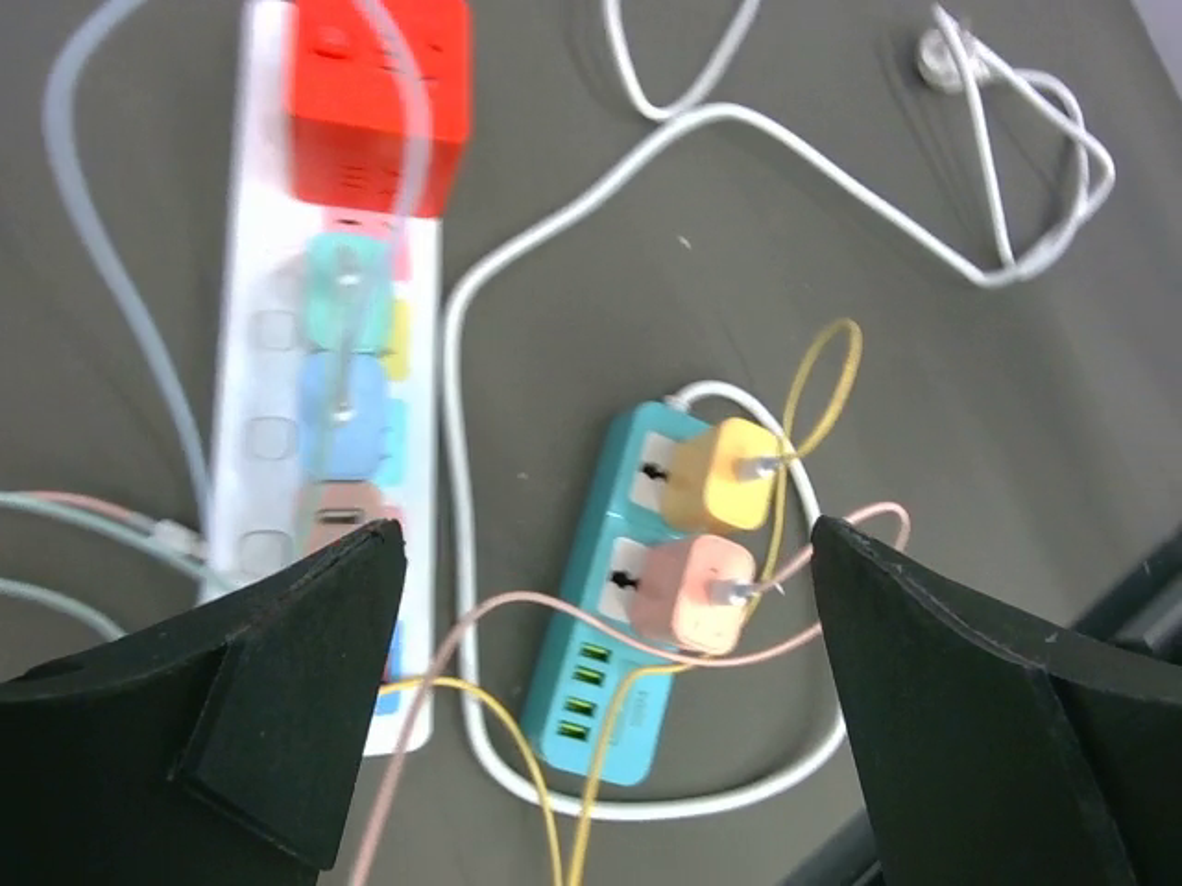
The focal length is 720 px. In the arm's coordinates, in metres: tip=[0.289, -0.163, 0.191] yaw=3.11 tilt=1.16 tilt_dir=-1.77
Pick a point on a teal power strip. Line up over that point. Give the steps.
Teal power strip: at (580, 669)
Where the gripper would land: (464, 587)
Error right in the picture: about 0.045 m
Error up in the picture: about -0.033 m
Picture right, in the arm's axes = (cos(yaw), sin(yaw)) = (cos(3.11), sin(3.11)) = (-1.000, 0.032)
Picture up, in the arm's axes = (-sin(yaw), cos(yaw)) = (-0.032, -1.000)
Move = error right * picture right + error up * picture up = 0.045 * (-1.000, 0.032) + (-0.033) * (-0.032, -1.000) = (-0.044, 0.034) m
New position = tip + move = (0.289, -0.163) + (-0.044, 0.034) = (0.245, -0.129) m
Length of the move = sqrt((-0.044)^2 + 0.034^2) = 0.056 m
Lined up before the move (within 0.02 m)? 0.056 >= 0.02, so no
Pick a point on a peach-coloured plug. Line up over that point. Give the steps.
Peach-coloured plug: at (675, 610)
Where the gripper would land: (464, 587)
Error right in the picture: about 0.066 m
Error up in the picture: about -0.010 m
Picture right, in the arm's axes = (cos(yaw), sin(yaw)) = (cos(3.11), sin(3.11)) = (-1.000, 0.032)
Picture up, in the arm's axes = (-sin(yaw), cos(yaw)) = (-0.032, -1.000)
Move = error right * picture right + error up * picture up = 0.066 * (-1.000, 0.032) + (-0.010) * (-0.032, -1.000) = (-0.066, 0.012) m
New position = tip + move = (0.289, -0.163) + (-0.066, 0.012) = (0.223, -0.151) m
Length of the move = sqrt((-0.066)^2 + 0.012^2) = 0.067 m
Lined up before the move (within 0.02 m)? 0.067 >= 0.02, so no
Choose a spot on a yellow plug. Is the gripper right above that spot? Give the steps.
Yellow plug: at (711, 497)
Where the gripper would land: (464, 587)
Error right in the picture: about 0.082 m
Error up in the picture: about 0.033 m
Picture right, in the arm's axes = (cos(yaw), sin(yaw)) = (cos(3.11), sin(3.11)) = (-1.000, 0.032)
Picture up, in the arm's axes = (-sin(yaw), cos(yaw)) = (-0.032, -1.000)
Move = error right * picture right + error up * picture up = 0.082 * (-1.000, 0.032) + 0.033 * (-0.032, -1.000) = (-0.083, -0.030) m
New position = tip + move = (0.289, -0.163) + (-0.083, -0.030) = (0.206, -0.193) m
Length of the move = sqrt((-0.083)^2 + (-0.030)^2) = 0.088 m
Lined up (within 0.02 m)? 0.088 >= 0.02, so no
